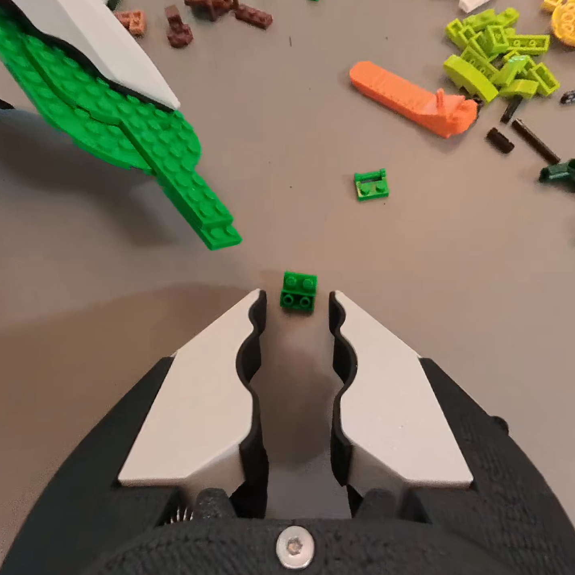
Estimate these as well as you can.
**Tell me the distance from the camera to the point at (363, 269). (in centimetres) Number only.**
16.2

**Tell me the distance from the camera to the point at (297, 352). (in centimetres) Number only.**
15.2

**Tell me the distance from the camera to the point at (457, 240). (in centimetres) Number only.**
16.1

